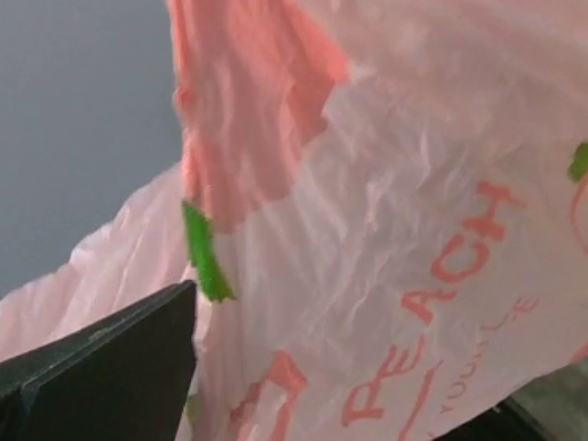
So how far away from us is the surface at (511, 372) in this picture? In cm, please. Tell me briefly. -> It's roughly 19.8cm from the lens.
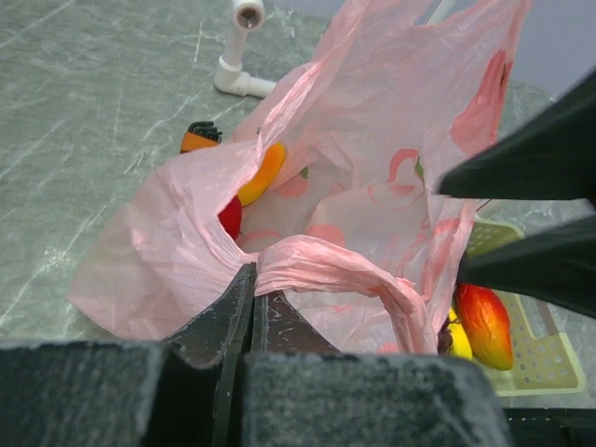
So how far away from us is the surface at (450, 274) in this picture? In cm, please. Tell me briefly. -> It's roughly 28.4cm from the lens.
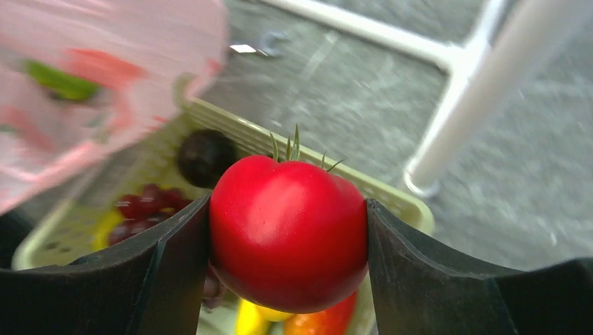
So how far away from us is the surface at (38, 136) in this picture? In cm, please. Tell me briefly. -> It's roughly 30.8cm from the lens.
